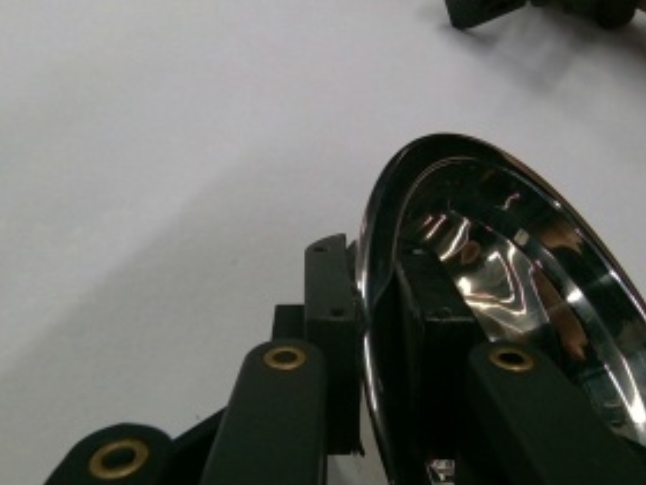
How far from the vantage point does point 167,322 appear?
0.535 feet

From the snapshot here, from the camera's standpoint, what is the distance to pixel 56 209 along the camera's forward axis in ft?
0.554

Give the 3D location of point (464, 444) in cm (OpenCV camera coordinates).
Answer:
(2.2, 3.1, 7.7)

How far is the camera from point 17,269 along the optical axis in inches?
6.15

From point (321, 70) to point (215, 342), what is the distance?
14.0 centimetres

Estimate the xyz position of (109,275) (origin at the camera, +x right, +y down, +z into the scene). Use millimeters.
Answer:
(-70, 11, 164)

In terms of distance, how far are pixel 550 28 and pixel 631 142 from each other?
9.0 centimetres

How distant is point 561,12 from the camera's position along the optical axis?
0.331 m

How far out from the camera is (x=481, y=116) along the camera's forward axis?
25.8 centimetres

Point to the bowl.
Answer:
[527,287]

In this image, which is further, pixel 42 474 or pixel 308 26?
pixel 308 26

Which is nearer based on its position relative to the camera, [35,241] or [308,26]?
[35,241]

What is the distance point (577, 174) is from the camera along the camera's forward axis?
10.24 inches

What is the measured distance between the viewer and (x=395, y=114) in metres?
0.240

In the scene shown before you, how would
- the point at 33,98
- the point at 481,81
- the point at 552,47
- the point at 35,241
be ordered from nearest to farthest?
the point at 35,241
the point at 33,98
the point at 481,81
the point at 552,47

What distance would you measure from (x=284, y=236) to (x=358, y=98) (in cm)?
8.6

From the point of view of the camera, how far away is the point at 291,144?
21.2 centimetres
